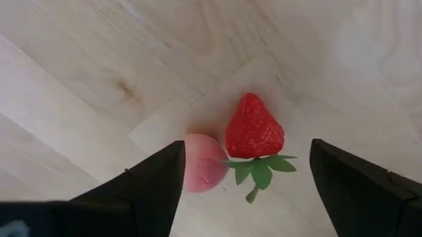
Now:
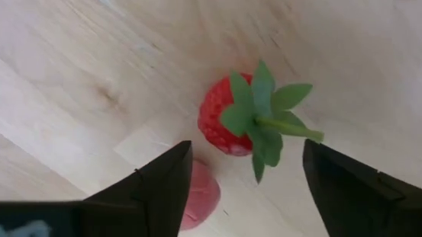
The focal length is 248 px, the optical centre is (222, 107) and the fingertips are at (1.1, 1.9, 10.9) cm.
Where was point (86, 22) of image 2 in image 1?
[111, 25]
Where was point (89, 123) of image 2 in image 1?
[106, 112]
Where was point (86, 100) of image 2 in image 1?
[105, 92]
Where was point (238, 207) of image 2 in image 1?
[238, 188]
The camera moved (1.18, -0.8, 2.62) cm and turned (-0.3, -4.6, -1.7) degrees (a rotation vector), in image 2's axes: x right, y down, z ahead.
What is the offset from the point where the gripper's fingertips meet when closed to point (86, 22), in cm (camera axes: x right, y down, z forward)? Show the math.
In image 1: (111, 25)
Lens distortion: small
With the camera's turn undone = (111, 25) rotated by (0.3, 4.6, 1.7) degrees = (136, 23)
Disparity in x = 136 - 86 = 50 px
Pixels from centre = 136 - 222 = -86 px
Depth = (focal length · move right - pixels from centre · move ahead) / disparity = (248 · 1.18 - (-86) · 2.62) / 50 = (292.64 - (-225.32)) / 50 = 517.96 / 50 = 10.4 cm
Right of the camera = (x - centre x) · depth / focal length = (86 - 222) · 10.4 / 248 = -5.7 cm
Down from the camera = (y - centre y) · depth / focal length = (22 - 107) · 10.4 / 248 = -3.6 cm
Offset = (right, down, depth) - fingertips = (-5.7, -3.6, 10.4) - (1.1, 1.9, 10.9) = (-6.8, -5.5, -0.5) cm
Would the fingertips close on that exact spot? no
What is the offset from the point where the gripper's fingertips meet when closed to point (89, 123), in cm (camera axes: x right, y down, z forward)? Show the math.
In image 1: (106, 112)
Lens distortion: small
With the camera's turn undone = (106, 112) rotated by (0.3, 4.6, 1.7) degrees = (129, 108)
Disparity in x = 129 - 89 = 40 px
Pixels from centre = 129 - 222 = -93 px
Depth = (focal length · move right - pixels from centre · move ahead) / disparity = (248 · 1.18 - (-93) · 2.62) / 40 = (292.64 - (-243.66)) / 40 = 536.3 / 40 = 13.4 cm
Right of the camera = (x - centre x) · depth / focal length = (89 - 222) · 13.4 / 248 = -7.2 cm
Down from the camera = (y - centre y) · depth / focal length = (123 - 107) · 13.4 / 248 = 0.9 cm
Offset = (right, down, depth) - fingertips = (-7.2, 0.9, 13.4) - (1.1, 1.9, 10.9) = (-8.3, -1.0, 2.5) cm
Would the fingertips close on that exact spot? no
